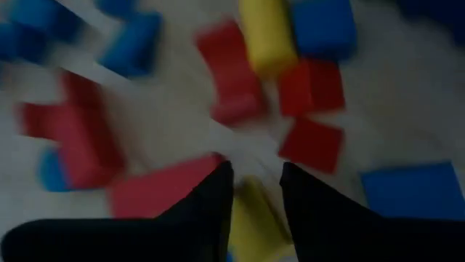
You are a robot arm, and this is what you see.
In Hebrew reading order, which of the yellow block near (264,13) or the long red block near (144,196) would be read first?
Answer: The yellow block.
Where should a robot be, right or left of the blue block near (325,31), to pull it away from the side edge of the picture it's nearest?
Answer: Left.
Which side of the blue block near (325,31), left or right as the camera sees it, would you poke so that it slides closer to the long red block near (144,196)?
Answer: Right.
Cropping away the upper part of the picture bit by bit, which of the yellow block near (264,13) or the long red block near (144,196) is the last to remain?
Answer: The long red block.
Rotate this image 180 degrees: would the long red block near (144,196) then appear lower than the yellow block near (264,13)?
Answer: No.
